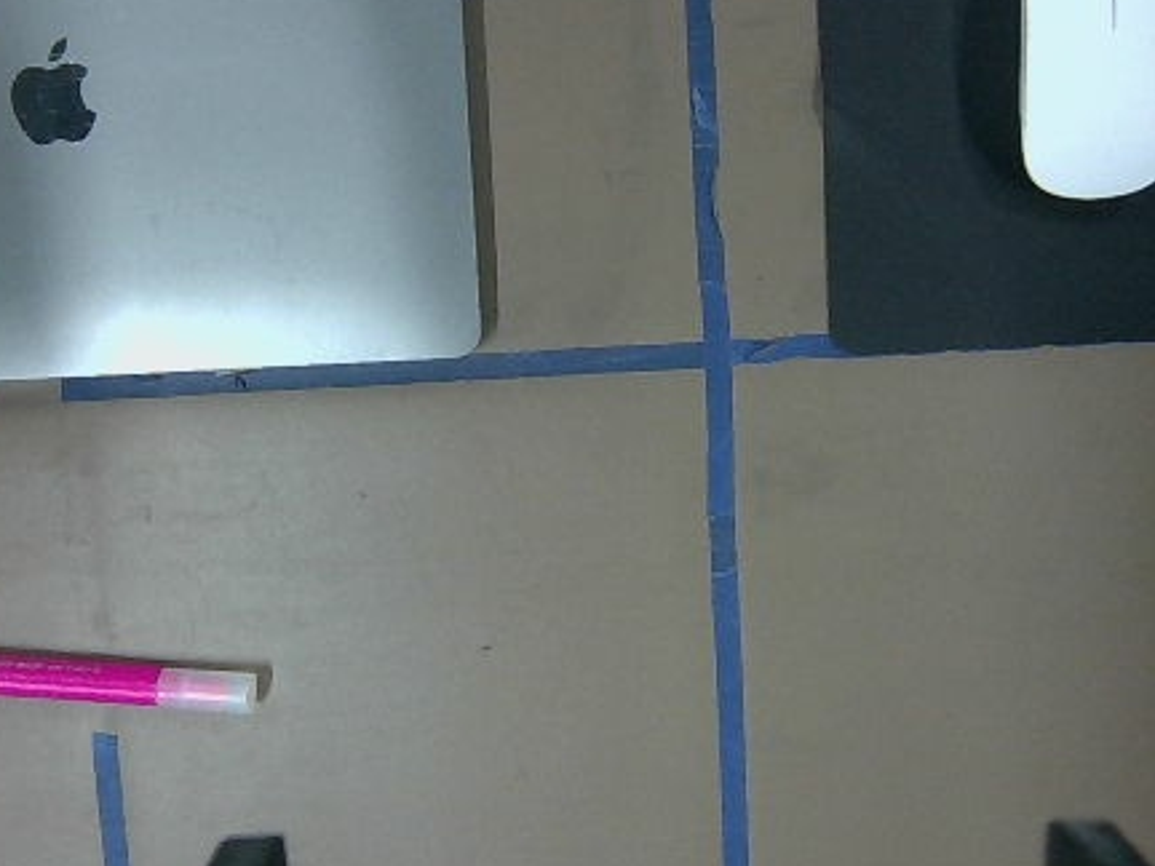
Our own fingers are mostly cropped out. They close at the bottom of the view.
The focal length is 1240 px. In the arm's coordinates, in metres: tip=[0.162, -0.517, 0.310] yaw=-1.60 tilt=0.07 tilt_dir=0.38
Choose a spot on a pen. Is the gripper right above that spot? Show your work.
Pen: pixel (86, 680)
Spot straight below the gripper: (626, 523)
Gap right in the image ≈ -0.210 m
Gap up in the image ≈ -0.056 m
Image right, in the arm's axes = (cos(yaw), sin(yaw)) = (cos(-1.60), sin(-1.60)) = (-0.029, -1.000)
Image up, in the arm's axes = (-sin(yaw), cos(yaw)) = (1.000, -0.029)
Move = gap right · image right + gap up · image up = -0.210 · (-0.029, -1.000) + (-0.056) · (1.000, -0.029) = (-0.050, 0.212) m
Target = tip + move = (0.162, -0.517) + (-0.050, 0.212) = (0.112, -0.305) m
Length of the move = √((-0.050)² + 0.212²) = 0.218 m
Lined up (within 0.02 m)? 0.218 ≥ 0.02, so no
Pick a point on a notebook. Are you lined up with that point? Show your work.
Notebook: pixel (81, 65)
Spot straight below the gripper: (626, 523)
Gap right in the image ≈ -0.195 m
Gap up in the image ≈ 0.175 m
Image right, in the arm's axes = (cos(yaw), sin(yaw)) = (cos(-1.60), sin(-1.60)) = (-0.029, -1.000)
Image up, in the arm's axes = (-sin(yaw), cos(yaw)) = (1.000, -0.029)
Move = gap right · image right + gap up · image up = -0.195 · (-0.029, -1.000) + 0.175 · (1.000, -0.029) = (0.181, 0.190) m
Target = tip + move = (0.162, -0.517) + (0.181, 0.190) = (0.343, -0.327) m
Length of the move = √(0.181² + 0.190²) = 0.262 m
Lined up (within 0.02 m)? 0.262 ≥ 0.02, so no
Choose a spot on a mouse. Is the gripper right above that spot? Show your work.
Mouse: pixel (1108, 36)
Spot straight below the gripper: (626, 523)
Gap right in the image ≈ 0.170 m
Gap up in the image ≈ 0.171 m
Image right, in the arm's axes = (cos(yaw), sin(yaw)) = (cos(-1.60), sin(-1.60)) = (-0.029, -1.000)
Image up, in the arm's axes = (-sin(yaw), cos(yaw)) = (1.000, -0.029)
Move = gap right · image right + gap up · image up = 0.170 · (-0.029, -1.000) + 0.171 · (1.000, -0.029) = (0.166, -0.175) m
Target = tip + move = (0.162, -0.517) + (0.166, -0.175) = (0.328, -0.692) m
Length of the move = √(0.166² + (-0.175)²) = 0.241 m
Lined up (within 0.02 m)? 0.241 ≥ 0.02, so no
